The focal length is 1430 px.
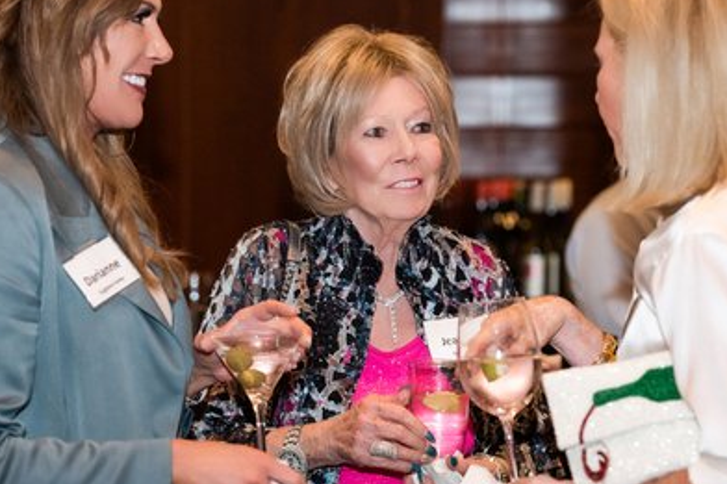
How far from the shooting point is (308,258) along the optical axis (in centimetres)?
258

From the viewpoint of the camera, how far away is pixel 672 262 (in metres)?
1.73

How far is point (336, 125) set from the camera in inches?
102

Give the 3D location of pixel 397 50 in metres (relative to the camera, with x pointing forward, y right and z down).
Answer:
(2.61, 0.06, -0.35)

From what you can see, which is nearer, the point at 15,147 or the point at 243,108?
the point at 15,147

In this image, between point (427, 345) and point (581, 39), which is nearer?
point (427, 345)

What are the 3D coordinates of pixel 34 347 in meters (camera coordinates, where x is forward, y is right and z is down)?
(1.84, -0.42, 0.14)

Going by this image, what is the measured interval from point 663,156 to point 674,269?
0.53 ft

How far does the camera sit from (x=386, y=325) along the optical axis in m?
2.56

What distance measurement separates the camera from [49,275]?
1886mm

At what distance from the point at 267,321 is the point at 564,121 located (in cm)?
339

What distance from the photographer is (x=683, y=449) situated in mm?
1728

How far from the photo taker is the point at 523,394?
2.00 meters

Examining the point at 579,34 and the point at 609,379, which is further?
the point at 579,34

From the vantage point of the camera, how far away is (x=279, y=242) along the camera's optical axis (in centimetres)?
257

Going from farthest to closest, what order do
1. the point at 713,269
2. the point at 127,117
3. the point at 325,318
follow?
1. the point at 325,318
2. the point at 127,117
3. the point at 713,269

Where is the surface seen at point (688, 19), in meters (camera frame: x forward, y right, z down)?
(1.81, 0.41, -0.28)

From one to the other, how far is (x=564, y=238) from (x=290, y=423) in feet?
8.62

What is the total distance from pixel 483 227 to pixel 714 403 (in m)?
3.32

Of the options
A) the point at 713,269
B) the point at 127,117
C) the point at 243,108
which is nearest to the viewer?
the point at 713,269

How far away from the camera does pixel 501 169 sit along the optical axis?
17.7 ft

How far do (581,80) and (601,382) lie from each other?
146 inches

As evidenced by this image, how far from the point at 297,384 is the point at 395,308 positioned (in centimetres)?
23
